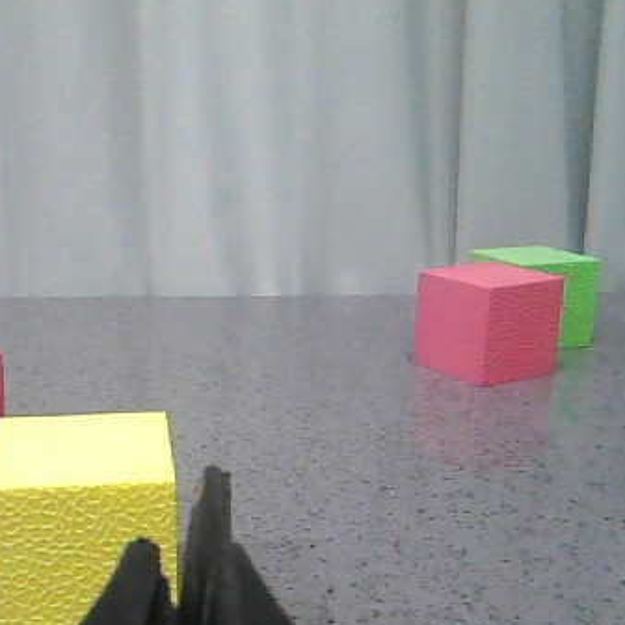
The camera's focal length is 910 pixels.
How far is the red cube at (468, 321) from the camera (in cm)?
52.9
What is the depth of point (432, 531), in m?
0.37
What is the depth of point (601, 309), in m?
0.72
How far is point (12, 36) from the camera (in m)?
0.71
